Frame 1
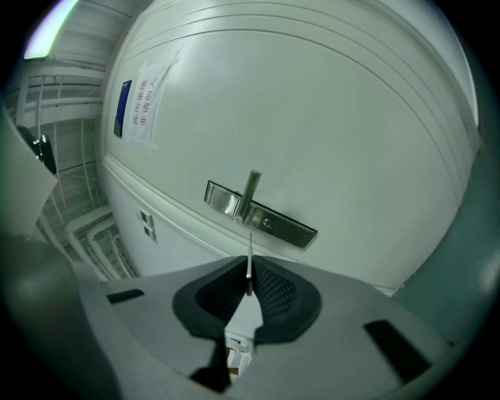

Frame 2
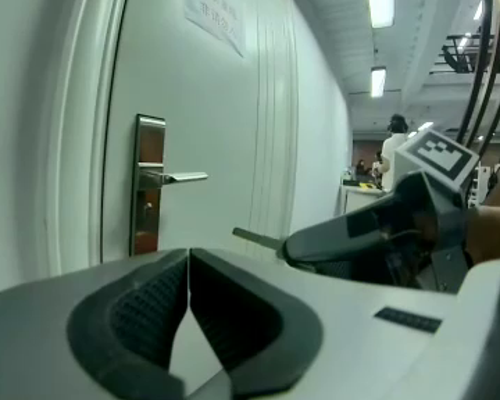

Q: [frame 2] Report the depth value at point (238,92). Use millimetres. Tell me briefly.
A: Somewhere near 628 millimeters.
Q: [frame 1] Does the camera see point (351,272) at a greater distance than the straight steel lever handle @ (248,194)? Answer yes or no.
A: Yes
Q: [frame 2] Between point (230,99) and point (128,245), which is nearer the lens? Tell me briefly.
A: Point (128,245), I think.
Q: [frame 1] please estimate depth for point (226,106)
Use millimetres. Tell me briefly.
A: Depth: 237 millimeters.
